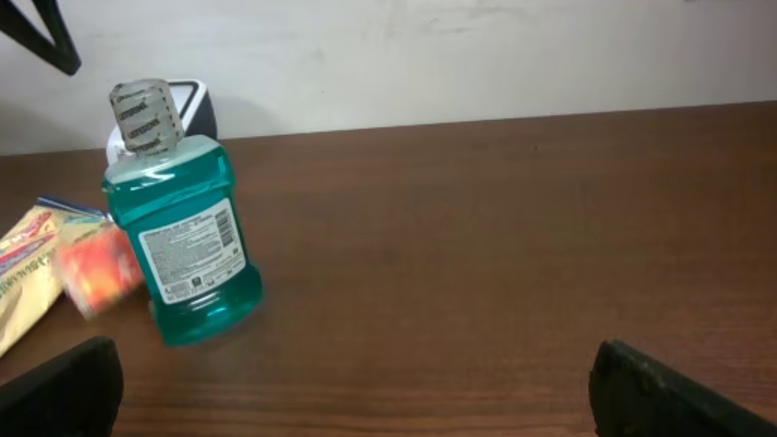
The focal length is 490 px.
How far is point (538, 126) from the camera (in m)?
0.588
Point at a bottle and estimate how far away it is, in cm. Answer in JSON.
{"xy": [169, 186], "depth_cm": 28.0}
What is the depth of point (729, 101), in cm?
58.9
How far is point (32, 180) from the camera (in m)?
0.602
